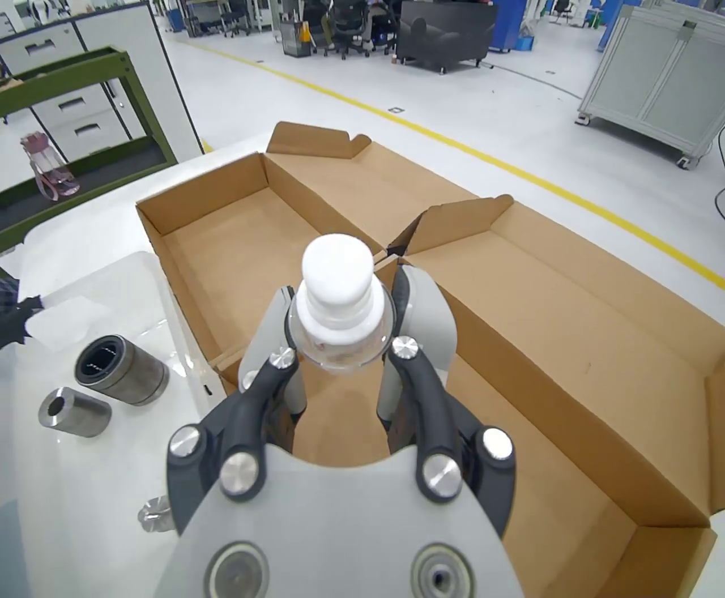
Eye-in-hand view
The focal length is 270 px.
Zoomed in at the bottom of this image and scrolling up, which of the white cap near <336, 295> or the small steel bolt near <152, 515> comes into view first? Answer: the small steel bolt
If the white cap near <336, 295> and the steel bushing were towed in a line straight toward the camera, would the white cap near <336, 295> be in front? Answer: yes
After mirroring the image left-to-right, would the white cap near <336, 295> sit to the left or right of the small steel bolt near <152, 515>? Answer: left
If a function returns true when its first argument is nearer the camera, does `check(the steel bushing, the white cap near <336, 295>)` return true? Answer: no
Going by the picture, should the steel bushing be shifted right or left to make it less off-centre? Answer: right
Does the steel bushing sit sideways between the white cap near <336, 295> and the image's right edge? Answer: no
